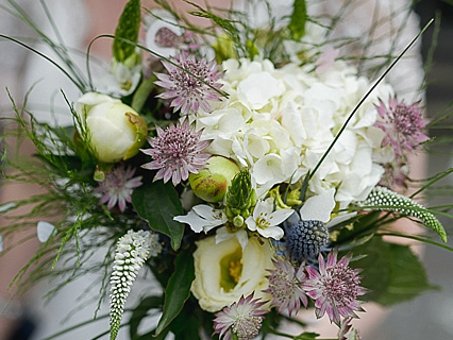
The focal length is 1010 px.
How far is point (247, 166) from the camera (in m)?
0.69
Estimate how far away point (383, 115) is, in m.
0.72
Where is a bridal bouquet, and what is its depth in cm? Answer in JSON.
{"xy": [218, 190], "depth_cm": 68.6}
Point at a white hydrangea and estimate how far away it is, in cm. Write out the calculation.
Pixel: (299, 125)
Endpoints: (216, 102), (388, 153)
Size in pixels = √((388 − 216)² + (153 − 102)²) = 179 px
True size ≈ 12.5 cm
Depth = focal length × true size ÷ size in pixels = 1010 × 12.5 ÷ 179 = 70.5 cm
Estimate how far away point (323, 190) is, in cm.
69.9
